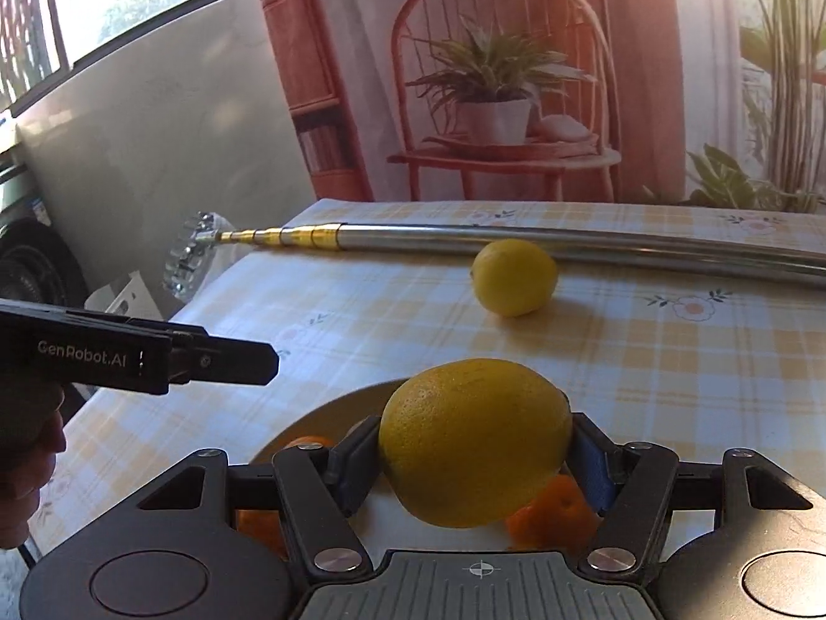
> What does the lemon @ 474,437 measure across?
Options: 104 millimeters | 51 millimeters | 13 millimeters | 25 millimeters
51 millimeters
